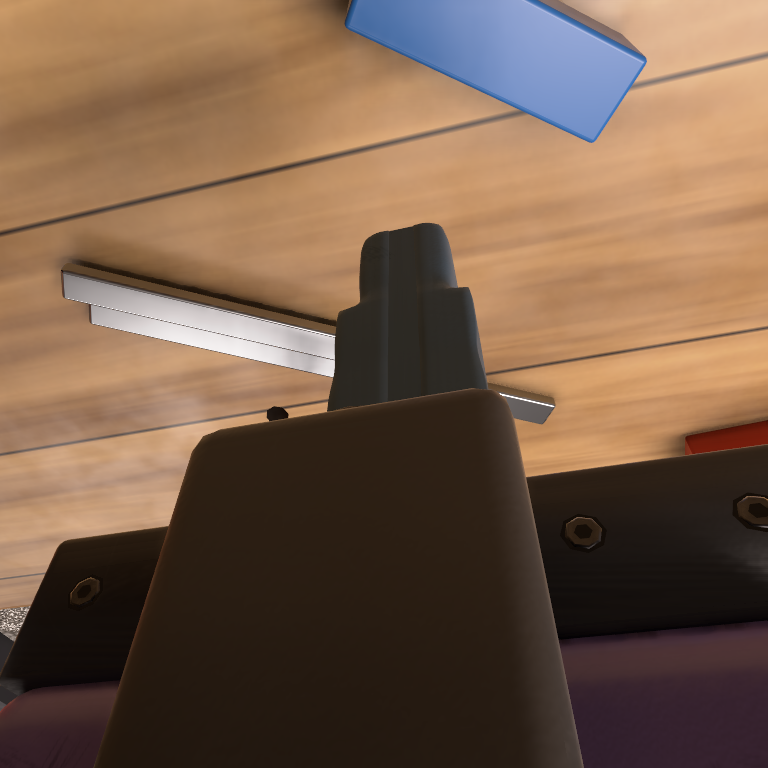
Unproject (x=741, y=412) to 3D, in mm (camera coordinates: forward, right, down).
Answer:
(369, 215, 17)

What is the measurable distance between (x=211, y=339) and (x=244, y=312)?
0.101ft

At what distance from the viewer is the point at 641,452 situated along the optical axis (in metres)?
0.395

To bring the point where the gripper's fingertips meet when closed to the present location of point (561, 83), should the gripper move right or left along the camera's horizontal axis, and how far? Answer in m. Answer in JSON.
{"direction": "right", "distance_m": 0.055}

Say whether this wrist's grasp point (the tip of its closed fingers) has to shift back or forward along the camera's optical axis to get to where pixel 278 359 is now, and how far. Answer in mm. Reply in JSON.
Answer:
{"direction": "forward", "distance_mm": 178}

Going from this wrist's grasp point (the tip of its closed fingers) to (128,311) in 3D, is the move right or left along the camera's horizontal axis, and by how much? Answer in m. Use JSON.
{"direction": "left", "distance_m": 0.134}

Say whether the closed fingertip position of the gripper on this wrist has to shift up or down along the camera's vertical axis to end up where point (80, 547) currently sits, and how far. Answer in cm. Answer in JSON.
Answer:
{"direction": "down", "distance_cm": 5.0}

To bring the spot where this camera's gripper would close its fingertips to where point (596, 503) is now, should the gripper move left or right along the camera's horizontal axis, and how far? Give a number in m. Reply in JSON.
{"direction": "right", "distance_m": 0.017}

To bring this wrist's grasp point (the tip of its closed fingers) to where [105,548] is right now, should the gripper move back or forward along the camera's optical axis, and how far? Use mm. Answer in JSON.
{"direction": "back", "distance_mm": 74}

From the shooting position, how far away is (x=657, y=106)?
250 mm

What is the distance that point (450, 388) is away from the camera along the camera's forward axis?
102mm

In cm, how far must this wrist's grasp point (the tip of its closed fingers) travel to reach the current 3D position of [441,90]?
12.9

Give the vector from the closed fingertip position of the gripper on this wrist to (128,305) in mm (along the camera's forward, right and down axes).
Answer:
(147, -133, -11)

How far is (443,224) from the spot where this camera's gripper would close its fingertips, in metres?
0.140

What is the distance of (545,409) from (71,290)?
0.852ft

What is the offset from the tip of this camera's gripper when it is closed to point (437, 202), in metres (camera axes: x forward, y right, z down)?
(0.123, 0.017, -0.055)

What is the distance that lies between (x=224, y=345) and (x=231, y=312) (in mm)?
28

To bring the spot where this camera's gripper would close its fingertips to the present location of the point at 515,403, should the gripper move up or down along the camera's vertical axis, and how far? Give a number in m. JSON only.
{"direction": "down", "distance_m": 0.039}

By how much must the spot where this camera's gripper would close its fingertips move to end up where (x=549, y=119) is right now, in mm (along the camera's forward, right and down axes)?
(67, 53, -68)

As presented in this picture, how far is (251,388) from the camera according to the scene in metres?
0.360
